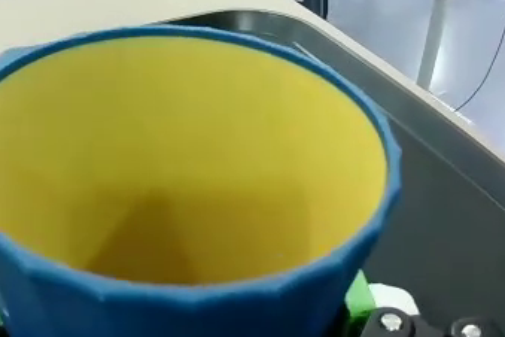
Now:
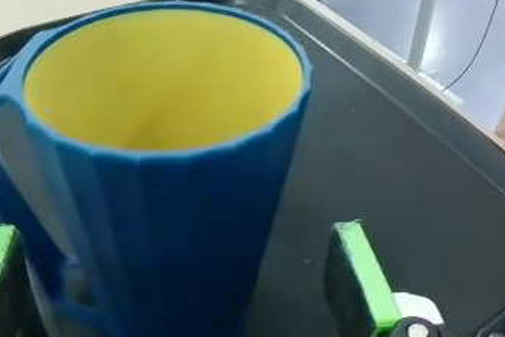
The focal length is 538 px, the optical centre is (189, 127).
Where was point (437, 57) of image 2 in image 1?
[446, 77]
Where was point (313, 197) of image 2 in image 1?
hidden
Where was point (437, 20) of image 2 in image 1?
[446, 39]
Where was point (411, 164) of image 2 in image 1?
[451, 229]
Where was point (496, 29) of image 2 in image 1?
out of view
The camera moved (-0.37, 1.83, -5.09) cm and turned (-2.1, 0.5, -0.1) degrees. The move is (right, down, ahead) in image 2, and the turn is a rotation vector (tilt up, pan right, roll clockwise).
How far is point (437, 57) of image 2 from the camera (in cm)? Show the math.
Same point in image 1: (446, 77)
Lens distortion: too large to triangulate
Depth ≈ 196.1 cm
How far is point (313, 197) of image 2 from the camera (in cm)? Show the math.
Same point in image 1: hidden, so can't triangulate
Depth ≈ 26.3 cm
